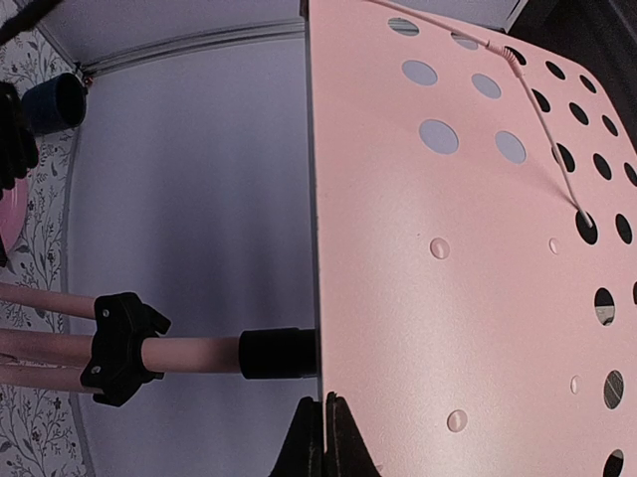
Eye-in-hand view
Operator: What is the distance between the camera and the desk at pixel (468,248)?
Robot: Approx. 12.6 centimetres.
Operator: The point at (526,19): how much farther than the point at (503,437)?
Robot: Approx. 184.5 centimetres.
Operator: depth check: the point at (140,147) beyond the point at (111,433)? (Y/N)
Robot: Y.
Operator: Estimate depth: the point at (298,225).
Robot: Approx. 53.4 centimetres.
